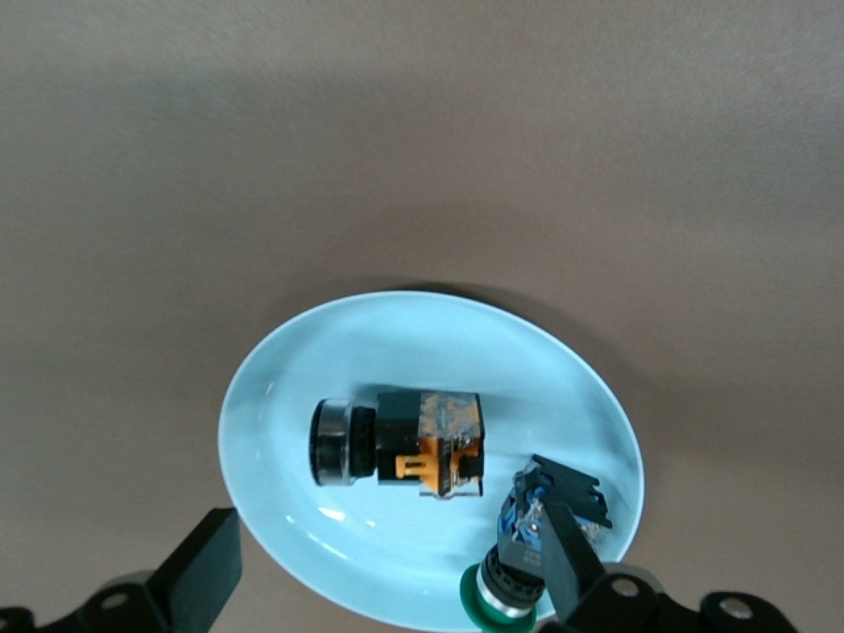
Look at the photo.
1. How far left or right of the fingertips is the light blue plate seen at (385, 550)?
0.011 metres left.
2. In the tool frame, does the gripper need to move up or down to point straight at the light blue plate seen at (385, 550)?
Down.
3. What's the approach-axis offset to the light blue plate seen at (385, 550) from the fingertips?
Around 0.094 metres.
